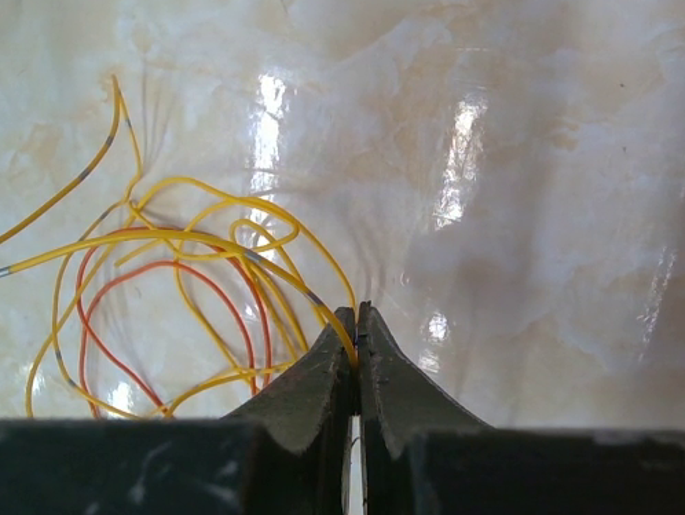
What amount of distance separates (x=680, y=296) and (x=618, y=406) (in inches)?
1.56

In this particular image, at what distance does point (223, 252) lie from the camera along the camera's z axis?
20.7cm

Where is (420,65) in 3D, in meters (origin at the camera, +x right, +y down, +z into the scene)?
(0.024, -0.059, 0.163)

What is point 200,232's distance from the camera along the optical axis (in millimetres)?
209

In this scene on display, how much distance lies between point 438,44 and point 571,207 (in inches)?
2.47

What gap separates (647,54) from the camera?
138mm

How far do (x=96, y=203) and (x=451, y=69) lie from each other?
0.154 metres

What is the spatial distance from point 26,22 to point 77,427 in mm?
239

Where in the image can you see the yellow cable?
(57, 255)

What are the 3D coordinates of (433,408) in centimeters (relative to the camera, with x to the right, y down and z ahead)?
(1.4, 2.3, 8.1)

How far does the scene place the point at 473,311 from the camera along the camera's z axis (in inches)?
6.86

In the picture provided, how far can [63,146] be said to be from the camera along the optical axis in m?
0.227

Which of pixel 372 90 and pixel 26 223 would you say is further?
pixel 26 223

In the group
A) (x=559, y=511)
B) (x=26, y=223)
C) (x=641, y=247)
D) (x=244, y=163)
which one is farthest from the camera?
(x=26, y=223)

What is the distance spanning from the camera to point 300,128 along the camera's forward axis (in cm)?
18.3

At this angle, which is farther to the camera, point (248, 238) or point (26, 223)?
point (26, 223)

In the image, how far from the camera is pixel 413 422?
2.95 inches

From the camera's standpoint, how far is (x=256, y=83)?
18.6 cm
